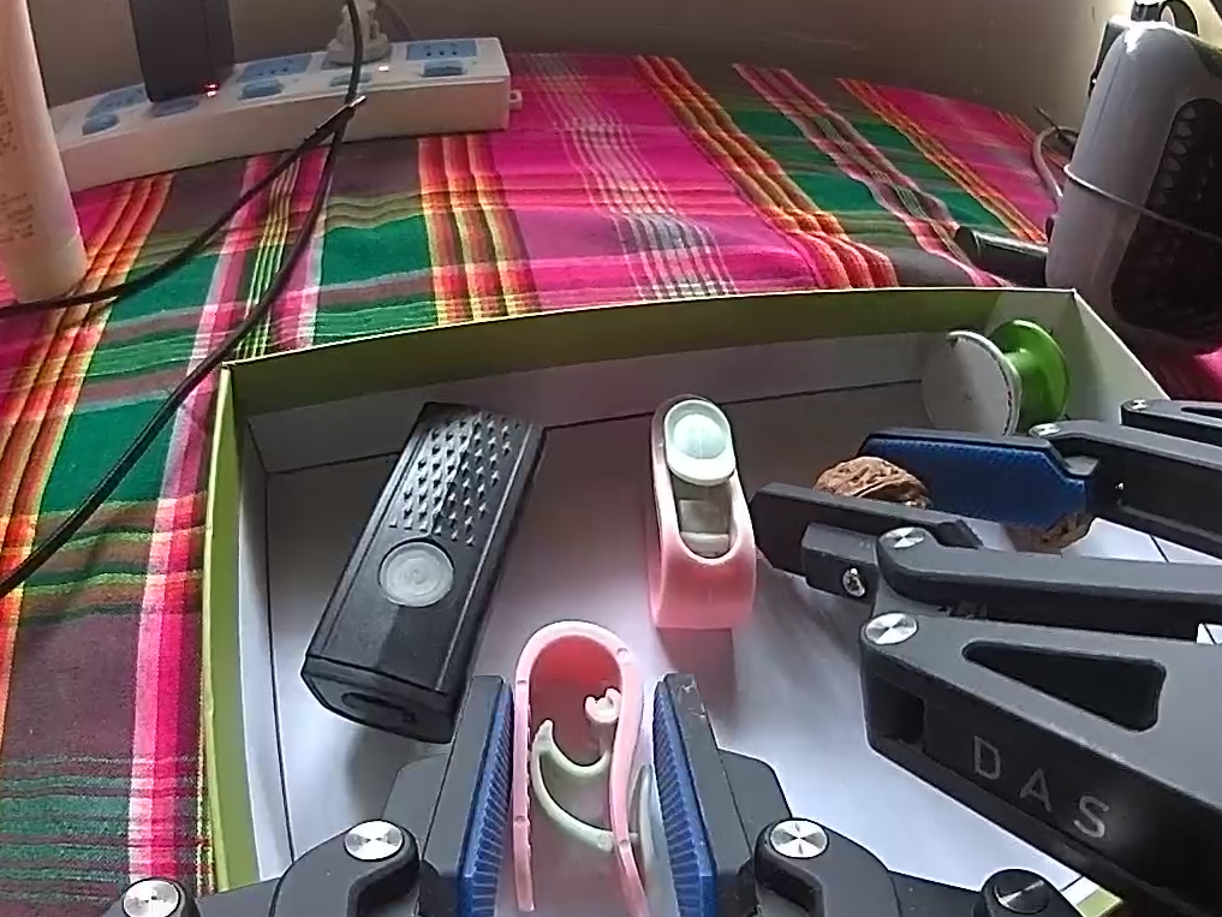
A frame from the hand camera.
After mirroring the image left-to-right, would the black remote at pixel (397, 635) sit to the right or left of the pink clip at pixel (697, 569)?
Right

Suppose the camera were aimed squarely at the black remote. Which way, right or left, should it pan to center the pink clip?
Right

